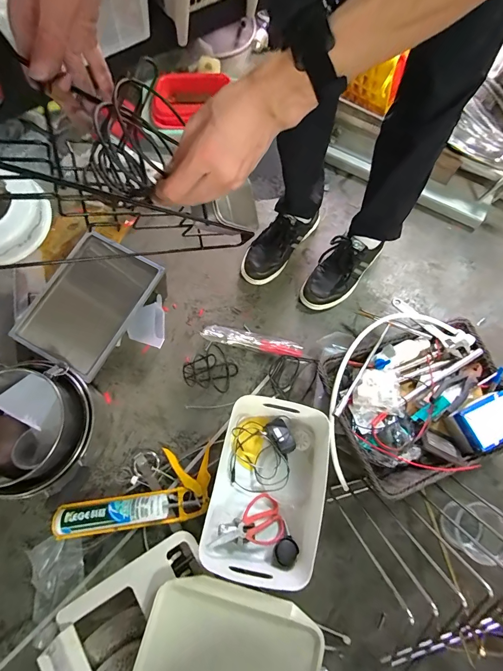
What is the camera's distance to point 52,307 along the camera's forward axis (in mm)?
775

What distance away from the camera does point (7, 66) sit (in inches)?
31.44

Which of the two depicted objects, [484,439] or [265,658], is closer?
[265,658]

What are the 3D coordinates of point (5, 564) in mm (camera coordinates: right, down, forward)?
(-503, 469, 695)

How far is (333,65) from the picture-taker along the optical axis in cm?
29.1

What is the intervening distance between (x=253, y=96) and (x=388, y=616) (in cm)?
87.9

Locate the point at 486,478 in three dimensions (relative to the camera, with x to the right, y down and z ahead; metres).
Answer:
(0.528, 0.320, 0.763)

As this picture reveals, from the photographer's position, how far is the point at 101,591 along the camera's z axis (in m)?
0.617

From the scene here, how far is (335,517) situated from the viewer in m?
0.692

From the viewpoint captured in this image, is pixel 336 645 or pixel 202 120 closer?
pixel 202 120

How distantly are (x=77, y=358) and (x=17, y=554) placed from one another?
0.398 metres

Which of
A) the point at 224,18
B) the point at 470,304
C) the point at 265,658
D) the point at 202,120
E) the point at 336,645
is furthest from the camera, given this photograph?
the point at 224,18

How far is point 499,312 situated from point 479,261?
153 millimetres

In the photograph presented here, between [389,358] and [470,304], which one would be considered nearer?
[389,358]

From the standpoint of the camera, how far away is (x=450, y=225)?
92.5 centimetres

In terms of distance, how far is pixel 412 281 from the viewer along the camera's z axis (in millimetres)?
891

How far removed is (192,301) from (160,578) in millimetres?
583

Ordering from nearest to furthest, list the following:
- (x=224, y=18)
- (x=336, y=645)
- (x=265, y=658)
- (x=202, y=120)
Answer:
(x=202, y=120)
(x=265, y=658)
(x=336, y=645)
(x=224, y=18)

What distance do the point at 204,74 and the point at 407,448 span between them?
3.847 ft

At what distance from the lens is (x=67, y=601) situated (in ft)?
2.137

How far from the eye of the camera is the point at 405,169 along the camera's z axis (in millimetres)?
610

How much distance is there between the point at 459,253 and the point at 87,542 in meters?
1.120

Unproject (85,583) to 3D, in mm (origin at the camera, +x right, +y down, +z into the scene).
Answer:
(-324, 483, 663)
